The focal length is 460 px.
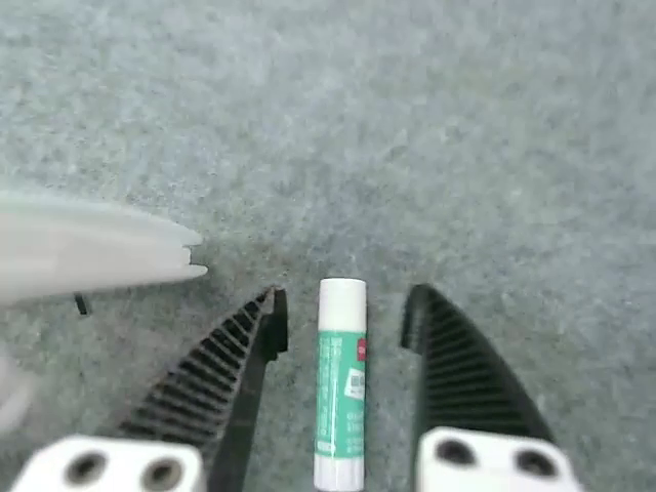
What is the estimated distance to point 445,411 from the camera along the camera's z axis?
0.289 ft

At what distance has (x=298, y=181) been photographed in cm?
21.8

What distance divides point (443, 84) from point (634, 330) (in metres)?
0.139

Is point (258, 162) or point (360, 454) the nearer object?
point (360, 454)

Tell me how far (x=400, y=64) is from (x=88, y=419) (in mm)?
216

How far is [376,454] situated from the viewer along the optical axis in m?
0.186

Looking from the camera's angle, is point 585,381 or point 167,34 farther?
point 167,34

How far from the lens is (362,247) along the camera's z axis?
0.209 meters

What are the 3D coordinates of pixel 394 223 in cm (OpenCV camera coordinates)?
(3.3, -0.8, 21.1)

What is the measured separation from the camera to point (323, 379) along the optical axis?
0.182 metres

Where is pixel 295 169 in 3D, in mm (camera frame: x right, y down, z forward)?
(-12, -35, 220)

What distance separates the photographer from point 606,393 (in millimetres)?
188

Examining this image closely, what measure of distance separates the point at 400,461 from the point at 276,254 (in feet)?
0.325

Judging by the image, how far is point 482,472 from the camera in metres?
0.070

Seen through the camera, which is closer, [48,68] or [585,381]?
[585,381]

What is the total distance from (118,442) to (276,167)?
6.36 inches

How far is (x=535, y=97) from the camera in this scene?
8.92 inches

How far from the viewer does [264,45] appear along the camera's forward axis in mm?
241

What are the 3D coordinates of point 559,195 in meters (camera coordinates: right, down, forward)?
(0.108, -0.021, 0.212)

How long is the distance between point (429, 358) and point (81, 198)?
186 mm

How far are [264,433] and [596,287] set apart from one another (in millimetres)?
152
